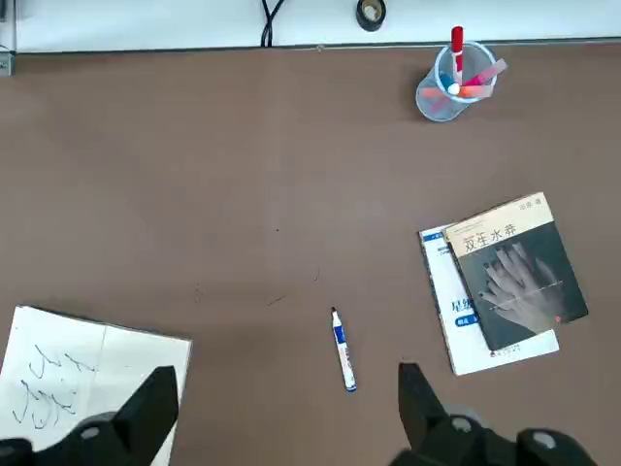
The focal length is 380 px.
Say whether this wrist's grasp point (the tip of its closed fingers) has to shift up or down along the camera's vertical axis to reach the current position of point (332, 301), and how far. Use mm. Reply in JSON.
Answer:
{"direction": "down", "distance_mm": 54}

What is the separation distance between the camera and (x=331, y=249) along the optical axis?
614 mm

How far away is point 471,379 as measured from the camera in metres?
0.606

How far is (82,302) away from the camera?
1.992ft

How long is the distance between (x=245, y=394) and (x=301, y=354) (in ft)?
0.360

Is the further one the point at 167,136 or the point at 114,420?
the point at 167,136

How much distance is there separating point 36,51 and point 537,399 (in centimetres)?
100.5

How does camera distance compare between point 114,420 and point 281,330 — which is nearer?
point 114,420

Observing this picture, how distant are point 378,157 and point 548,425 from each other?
51.4 centimetres

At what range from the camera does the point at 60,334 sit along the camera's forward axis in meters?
0.593

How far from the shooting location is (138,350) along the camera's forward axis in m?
0.595

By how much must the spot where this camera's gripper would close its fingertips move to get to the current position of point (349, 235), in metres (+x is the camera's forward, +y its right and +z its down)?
(0.459, 0.071, -0.053)

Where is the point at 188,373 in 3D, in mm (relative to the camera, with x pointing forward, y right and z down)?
(605, -199, 224)

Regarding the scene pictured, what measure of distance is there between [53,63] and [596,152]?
3.008 ft

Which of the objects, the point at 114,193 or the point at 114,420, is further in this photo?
the point at 114,193

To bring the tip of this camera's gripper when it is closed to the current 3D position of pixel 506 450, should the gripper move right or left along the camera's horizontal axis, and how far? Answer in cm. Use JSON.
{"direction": "right", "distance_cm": 5.7}

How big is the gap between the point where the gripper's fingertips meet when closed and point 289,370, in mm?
481

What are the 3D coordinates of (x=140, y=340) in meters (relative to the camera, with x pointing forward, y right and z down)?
(0.596, -0.274, 0.168)

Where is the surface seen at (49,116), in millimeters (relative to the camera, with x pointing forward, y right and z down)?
(619, -436, -197)

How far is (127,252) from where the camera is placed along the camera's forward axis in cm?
61.1

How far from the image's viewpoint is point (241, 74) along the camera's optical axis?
2.043ft

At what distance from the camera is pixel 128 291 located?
0.609 metres

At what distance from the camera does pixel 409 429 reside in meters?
0.120

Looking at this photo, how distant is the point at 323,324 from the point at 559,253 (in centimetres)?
38.7

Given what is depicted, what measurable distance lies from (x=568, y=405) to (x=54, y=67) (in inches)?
39.81
